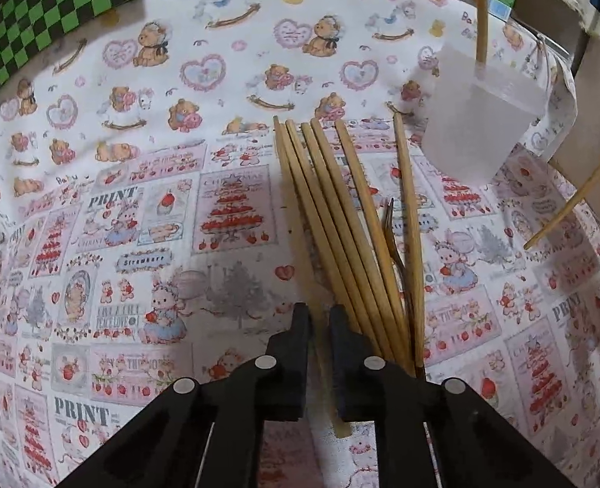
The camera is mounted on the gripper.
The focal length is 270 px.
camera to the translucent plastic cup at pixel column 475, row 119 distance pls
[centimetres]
Approx. 14.1 centimetres

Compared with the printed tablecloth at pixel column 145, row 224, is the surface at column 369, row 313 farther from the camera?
No

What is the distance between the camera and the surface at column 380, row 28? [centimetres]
Approx. 15.5 centimetres

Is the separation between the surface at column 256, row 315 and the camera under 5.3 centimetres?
No

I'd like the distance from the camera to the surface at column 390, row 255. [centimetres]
Approx. 15.0 centimetres

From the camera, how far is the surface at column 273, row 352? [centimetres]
Approx. 8.8 centimetres

